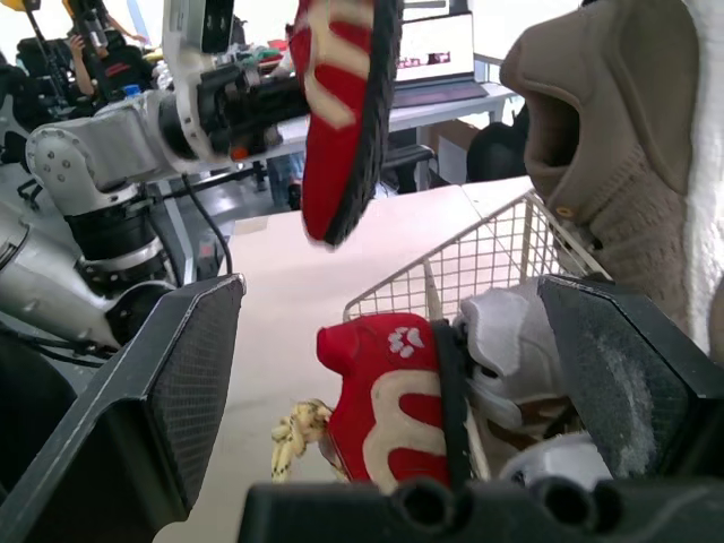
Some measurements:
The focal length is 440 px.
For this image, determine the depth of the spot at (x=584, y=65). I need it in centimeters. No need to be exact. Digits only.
20
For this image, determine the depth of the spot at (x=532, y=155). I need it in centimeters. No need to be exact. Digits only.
26
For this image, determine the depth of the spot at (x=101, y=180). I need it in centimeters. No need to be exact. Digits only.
33
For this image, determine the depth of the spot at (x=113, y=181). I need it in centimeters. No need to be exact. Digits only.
33
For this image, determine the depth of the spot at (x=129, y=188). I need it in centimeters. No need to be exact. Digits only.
34
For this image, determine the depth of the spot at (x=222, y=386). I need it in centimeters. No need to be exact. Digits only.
9
